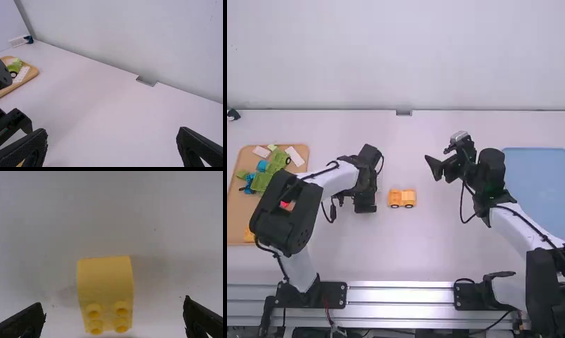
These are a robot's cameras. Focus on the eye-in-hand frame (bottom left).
Prompt: Tell me the distance from the camera to pixel (51, 246). [cm]
Response: Its depth is about 8.6 cm.

Prompt: Tell me the distance from the camera to the studded yellow block at (105, 290). [cm]
Response: Its depth is about 7.9 cm.

Prompt: Tell me the distance from the camera to pixel (196, 273). [cm]
Response: Its depth is about 10.5 cm.

Prompt: Tell me the distance from the camera to pixel (152, 185). [cm]
Response: Its depth is about 7.3 cm.

Prompt: Tell me the distance from the camera to pixel (178, 233). [cm]
Response: Its depth is about 8.8 cm.

